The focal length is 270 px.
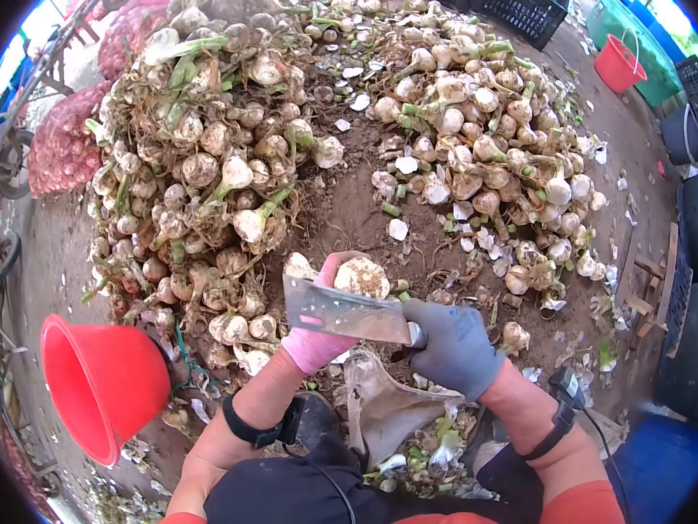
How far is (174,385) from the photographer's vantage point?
1.588 feet

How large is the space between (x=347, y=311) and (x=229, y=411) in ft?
0.564

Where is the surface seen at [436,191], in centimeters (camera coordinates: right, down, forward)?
(15.9, -12.8, 45.8)

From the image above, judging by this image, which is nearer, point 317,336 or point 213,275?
point 317,336

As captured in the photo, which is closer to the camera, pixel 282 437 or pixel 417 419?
pixel 282 437

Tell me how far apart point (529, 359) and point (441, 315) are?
0.415 m

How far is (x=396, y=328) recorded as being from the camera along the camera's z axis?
25.0cm

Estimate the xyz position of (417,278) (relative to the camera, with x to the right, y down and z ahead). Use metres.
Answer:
(0.125, 0.031, 0.480)

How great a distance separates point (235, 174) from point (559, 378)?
0.520 metres

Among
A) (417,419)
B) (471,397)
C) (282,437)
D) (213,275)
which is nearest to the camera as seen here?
(471,397)

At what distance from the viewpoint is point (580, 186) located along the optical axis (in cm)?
39.7

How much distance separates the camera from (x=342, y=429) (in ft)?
1.443

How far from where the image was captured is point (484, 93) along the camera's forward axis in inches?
14.56

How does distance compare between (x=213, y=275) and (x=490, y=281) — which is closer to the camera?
(x=213, y=275)

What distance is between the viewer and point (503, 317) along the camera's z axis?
1.536 feet

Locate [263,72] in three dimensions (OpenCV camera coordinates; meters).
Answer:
(-0.144, -0.314, 0.347)

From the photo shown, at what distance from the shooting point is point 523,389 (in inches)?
8.31

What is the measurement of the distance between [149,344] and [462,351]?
61.0cm

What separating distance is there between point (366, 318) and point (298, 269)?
23.4 cm

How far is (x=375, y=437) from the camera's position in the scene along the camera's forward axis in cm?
42.2

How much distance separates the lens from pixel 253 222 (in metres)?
0.390

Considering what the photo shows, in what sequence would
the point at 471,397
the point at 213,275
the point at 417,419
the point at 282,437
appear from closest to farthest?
the point at 471,397 → the point at 282,437 → the point at 213,275 → the point at 417,419

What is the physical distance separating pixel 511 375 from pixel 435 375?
8.3 centimetres
